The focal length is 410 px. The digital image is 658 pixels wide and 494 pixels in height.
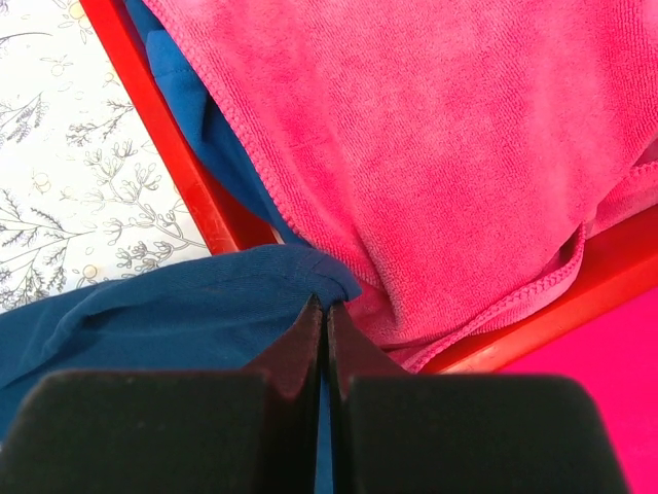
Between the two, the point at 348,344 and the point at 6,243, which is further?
the point at 6,243

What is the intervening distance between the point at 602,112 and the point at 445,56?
0.281 ft

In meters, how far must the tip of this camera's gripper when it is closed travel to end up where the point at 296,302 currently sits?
0.01

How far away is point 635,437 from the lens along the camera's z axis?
19.4 cm

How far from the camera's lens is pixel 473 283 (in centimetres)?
17.6

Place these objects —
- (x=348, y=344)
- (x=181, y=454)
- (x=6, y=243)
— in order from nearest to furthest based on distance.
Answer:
(x=181, y=454), (x=348, y=344), (x=6, y=243)

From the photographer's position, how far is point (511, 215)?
0.18 meters

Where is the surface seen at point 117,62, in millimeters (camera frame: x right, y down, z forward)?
(-98, -88, 186)

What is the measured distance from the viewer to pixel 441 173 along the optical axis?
0.17m

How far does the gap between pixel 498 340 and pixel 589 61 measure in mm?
135

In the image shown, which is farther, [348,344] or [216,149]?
[216,149]

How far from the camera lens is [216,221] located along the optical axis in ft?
0.60

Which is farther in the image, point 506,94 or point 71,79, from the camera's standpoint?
point 71,79

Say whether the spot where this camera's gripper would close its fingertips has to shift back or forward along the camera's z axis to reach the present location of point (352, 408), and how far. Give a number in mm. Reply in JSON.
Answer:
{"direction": "back", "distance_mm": 115}

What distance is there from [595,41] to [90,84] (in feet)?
0.96

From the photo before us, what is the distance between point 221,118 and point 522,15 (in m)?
0.14

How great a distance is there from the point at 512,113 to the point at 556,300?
0.09 metres

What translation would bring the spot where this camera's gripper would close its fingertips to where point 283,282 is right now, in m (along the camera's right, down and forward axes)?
(-0.016, -0.007, 0.003)

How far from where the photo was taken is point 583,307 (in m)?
0.18

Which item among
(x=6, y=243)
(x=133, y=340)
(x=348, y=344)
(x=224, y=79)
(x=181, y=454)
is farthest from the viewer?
(x=6, y=243)

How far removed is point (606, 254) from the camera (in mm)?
203

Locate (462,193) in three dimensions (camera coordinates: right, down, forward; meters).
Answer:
(0.057, -0.025, 0.173)

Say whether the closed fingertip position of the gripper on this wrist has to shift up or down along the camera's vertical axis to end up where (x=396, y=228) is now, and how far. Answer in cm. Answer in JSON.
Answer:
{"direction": "up", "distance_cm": 2.9}

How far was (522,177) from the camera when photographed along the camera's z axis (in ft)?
0.57

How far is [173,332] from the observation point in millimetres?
200

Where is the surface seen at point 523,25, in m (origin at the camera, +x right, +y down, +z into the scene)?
(0.082, -0.095, 0.168)

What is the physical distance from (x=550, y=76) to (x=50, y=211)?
29.9 cm
